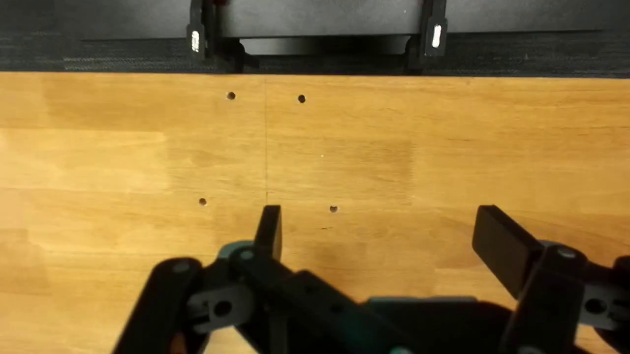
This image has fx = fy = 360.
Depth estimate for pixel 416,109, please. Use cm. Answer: 39.1 cm from the camera.
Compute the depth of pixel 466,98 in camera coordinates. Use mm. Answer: Pixel 466,98 sits about 382 mm away.
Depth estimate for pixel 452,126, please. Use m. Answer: The camera is 0.390 m from pixel 452,126.
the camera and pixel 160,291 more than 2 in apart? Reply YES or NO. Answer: YES
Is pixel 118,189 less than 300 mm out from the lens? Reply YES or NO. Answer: NO
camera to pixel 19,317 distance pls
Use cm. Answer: 50.8 cm from the camera.
